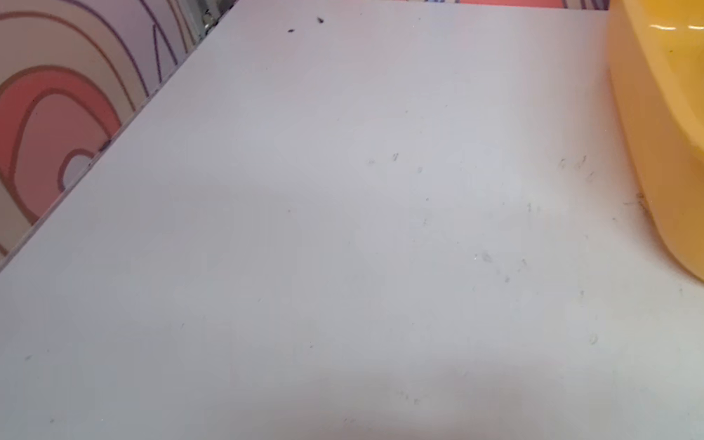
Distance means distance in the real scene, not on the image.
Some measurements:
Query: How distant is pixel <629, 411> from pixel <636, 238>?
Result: approx 82 millimetres
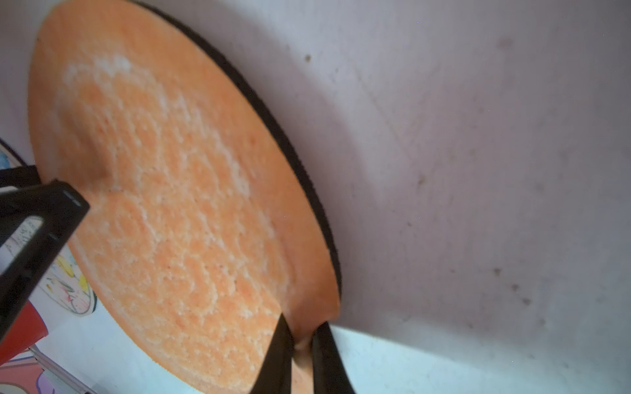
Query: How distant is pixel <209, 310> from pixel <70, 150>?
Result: approx 102 millimetres
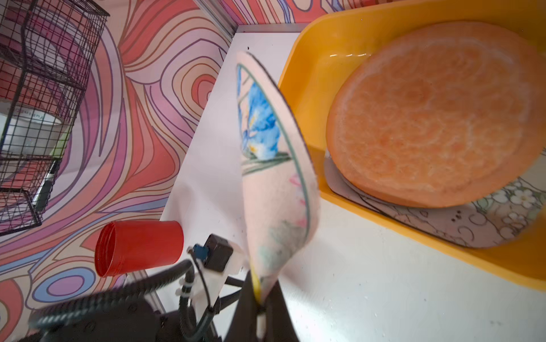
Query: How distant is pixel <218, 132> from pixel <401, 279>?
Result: approx 456 millimetres
